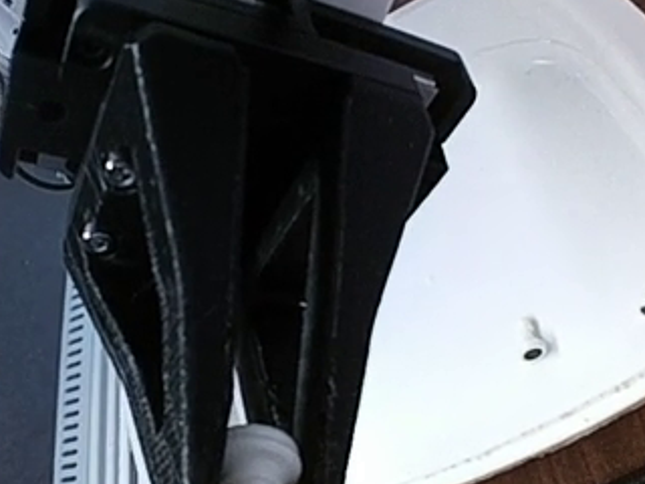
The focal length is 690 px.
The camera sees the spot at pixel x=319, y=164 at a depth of 5.1 in.
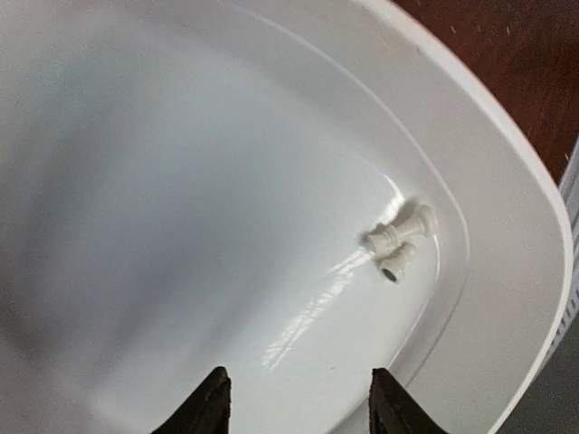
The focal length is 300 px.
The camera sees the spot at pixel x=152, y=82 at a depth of 5.3 in.
